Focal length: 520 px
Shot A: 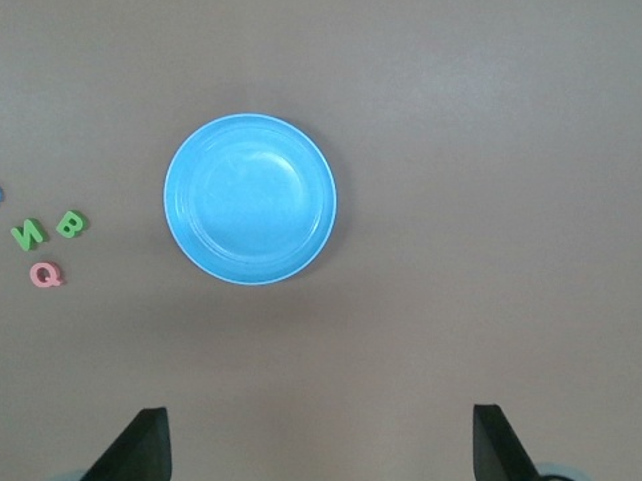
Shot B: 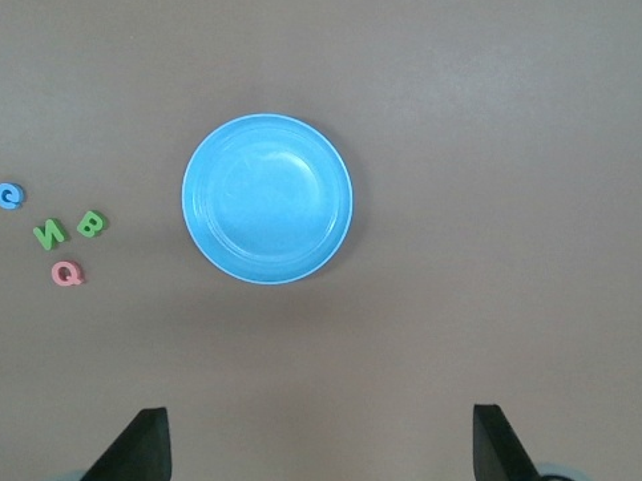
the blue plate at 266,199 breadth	19.8 cm
